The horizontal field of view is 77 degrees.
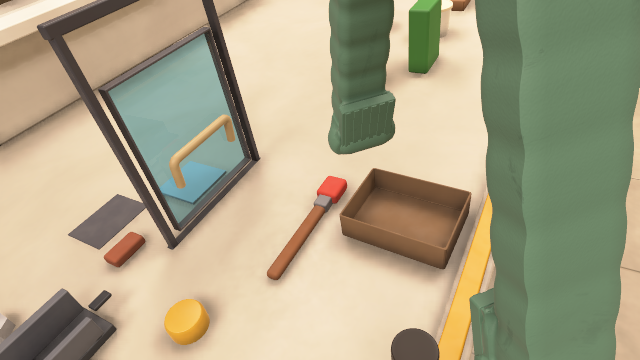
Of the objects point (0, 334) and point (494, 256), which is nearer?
point (494, 256)

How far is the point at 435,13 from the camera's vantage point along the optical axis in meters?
1.144

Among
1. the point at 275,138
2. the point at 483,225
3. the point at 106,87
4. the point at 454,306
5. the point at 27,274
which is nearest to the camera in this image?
the point at 454,306

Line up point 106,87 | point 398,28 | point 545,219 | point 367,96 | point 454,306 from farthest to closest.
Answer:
1. point 398,28
2. point 106,87
3. point 454,306
4. point 367,96
5. point 545,219

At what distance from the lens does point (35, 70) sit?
1.276m

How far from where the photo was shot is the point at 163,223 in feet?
2.531

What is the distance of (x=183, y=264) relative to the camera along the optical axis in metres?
0.777

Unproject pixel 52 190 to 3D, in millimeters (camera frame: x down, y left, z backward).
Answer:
(27, 679, -1025)

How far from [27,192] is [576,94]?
1245 mm

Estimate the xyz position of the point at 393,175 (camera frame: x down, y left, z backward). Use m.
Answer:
(-0.009, -0.148, -0.812)

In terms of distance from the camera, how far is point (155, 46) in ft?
5.375

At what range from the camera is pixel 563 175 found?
89 mm

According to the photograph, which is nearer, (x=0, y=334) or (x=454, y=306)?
(x=454, y=306)

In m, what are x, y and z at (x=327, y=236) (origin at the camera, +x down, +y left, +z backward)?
(0.109, -0.014, -0.780)

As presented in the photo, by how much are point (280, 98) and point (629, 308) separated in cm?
150.1

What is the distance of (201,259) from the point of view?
0.780m

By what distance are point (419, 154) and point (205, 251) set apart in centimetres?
51.5

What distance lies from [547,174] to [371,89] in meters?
0.148

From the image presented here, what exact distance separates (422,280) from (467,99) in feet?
1.959

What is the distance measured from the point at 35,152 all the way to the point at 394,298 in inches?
44.28

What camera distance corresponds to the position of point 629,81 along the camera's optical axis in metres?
0.084

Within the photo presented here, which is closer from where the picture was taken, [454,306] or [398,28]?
[454,306]

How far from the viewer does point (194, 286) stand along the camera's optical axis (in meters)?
0.733
